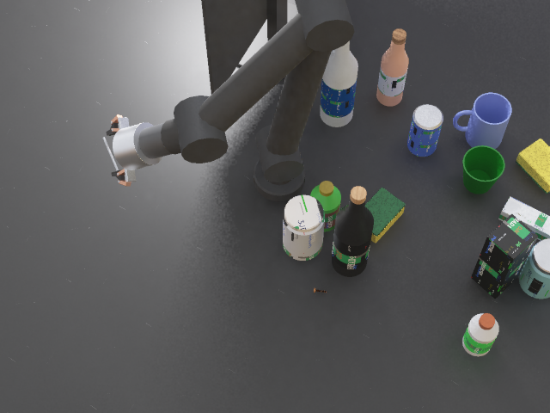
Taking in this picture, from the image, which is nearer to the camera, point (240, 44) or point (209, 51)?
point (209, 51)

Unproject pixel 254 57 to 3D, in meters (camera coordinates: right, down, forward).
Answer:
(-0.036, -0.266, 1.835)

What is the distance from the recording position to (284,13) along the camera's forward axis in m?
2.384

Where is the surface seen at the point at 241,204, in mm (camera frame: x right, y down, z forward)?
(-73, -5, 2261)

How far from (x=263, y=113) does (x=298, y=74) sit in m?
0.473

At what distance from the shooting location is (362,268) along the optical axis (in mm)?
2165

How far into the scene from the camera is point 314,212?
208.4 centimetres

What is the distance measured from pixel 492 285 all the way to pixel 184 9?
100.9cm

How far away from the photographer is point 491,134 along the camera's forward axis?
225.7cm

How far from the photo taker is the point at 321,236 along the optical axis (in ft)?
7.015

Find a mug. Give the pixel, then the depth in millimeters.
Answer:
(490, 113), 2323 millimeters

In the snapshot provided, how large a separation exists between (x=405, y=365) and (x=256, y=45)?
85.2 centimetres

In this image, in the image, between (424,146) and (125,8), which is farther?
(125,8)

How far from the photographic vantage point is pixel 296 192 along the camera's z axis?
2.252 m

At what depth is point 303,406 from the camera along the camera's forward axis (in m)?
2.047

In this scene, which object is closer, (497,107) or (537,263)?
(537,263)

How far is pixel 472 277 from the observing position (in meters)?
2.169

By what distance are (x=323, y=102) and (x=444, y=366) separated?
0.639 metres
